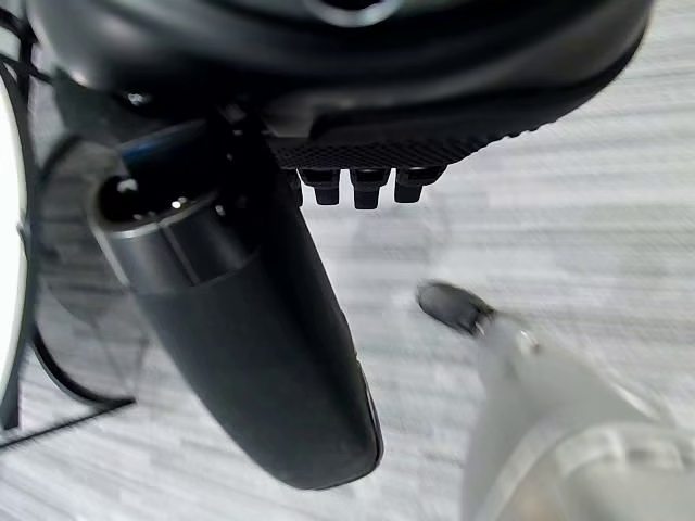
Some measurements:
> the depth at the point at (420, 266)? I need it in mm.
644 mm
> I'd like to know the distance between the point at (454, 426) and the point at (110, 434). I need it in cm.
92.7 cm
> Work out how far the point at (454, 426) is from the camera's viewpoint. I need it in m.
0.611 m
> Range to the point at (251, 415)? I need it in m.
0.068 m
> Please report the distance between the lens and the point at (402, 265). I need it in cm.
65.7 cm
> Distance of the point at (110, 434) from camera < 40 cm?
Nope
